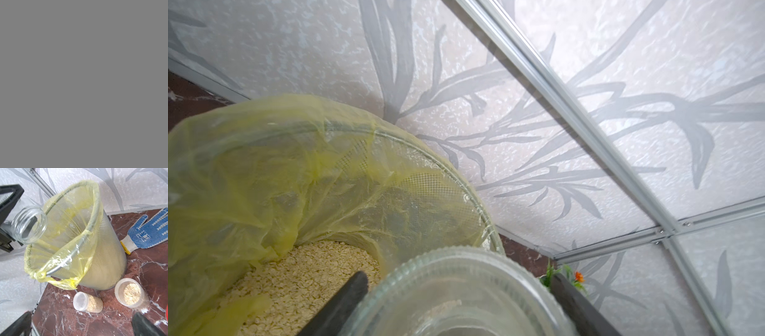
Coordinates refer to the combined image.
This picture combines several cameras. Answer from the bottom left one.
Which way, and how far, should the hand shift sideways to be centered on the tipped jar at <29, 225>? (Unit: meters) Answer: Left by 0.103 meters
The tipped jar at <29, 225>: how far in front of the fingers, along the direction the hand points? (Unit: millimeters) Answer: Around 142 millimeters
